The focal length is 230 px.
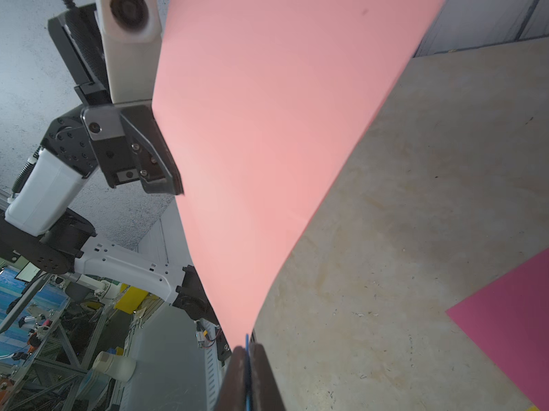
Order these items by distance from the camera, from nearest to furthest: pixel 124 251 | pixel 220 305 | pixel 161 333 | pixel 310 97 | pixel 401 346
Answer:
pixel 310 97
pixel 220 305
pixel 401 346
pixel 124 251
pixel 161 333

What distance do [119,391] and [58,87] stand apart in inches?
31.27

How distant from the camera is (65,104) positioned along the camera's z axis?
1.666ft

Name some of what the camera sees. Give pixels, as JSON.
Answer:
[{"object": "tiny bent-wire blue paperclip", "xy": [247, 340]}]

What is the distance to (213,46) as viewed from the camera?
0.283ft

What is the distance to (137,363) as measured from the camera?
0.672 meters

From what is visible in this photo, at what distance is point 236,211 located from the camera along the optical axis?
3.38 inches

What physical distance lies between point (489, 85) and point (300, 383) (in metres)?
0.559

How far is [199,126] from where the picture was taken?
10.2 centimetres

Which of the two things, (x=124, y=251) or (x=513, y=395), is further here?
(x=124, y=251)

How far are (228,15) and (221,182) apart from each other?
53mm

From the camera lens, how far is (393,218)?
0.413m

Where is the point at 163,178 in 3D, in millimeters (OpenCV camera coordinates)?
(-88, -19, 173)

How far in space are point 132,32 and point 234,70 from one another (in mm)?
113

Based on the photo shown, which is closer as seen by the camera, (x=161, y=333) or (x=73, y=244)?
(x=73, y=244)

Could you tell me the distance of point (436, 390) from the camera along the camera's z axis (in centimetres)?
25.8

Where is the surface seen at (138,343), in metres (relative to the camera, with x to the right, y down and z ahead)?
(-0.476, 0.449, 0.736)

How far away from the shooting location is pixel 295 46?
0.062 metres
